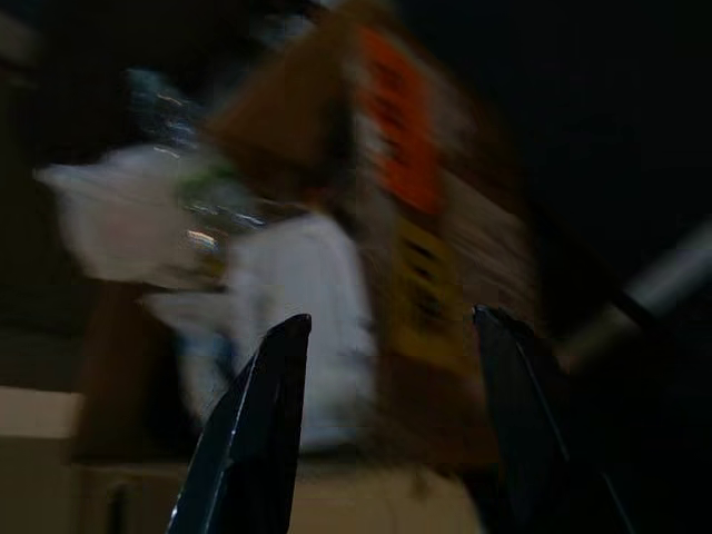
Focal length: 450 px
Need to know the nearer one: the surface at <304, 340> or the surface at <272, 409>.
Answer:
the surface at <272, 409>
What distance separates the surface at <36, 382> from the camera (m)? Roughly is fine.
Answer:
0.87 m
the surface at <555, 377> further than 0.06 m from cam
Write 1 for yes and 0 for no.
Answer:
1
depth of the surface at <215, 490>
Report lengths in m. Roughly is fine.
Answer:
0.06 m
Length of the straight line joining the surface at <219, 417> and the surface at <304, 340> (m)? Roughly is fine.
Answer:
0.03 m
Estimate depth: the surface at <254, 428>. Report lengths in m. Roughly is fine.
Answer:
0.07 m
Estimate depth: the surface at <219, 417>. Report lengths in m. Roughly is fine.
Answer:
0.08 m
